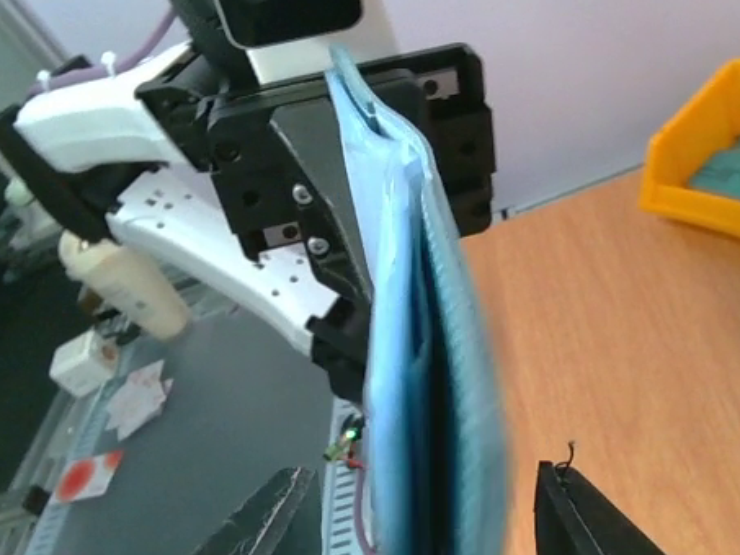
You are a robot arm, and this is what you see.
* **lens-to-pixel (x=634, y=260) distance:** 23.3in
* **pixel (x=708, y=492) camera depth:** 16.5in
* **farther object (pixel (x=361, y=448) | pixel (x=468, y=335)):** pixel (x=361, y=448)
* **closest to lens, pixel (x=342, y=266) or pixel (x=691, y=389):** pixel (x=342, y=266)
